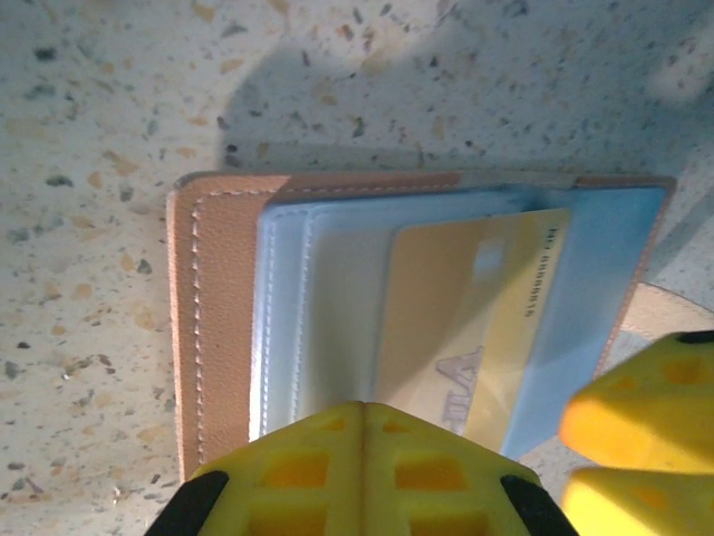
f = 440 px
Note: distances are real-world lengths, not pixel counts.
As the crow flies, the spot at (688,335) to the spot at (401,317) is 0.08 meters.
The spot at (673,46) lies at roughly 0.12 meters from the camera.
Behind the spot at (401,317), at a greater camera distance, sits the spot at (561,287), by 0.03 meters.
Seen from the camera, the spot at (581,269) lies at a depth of 0.14 meters.
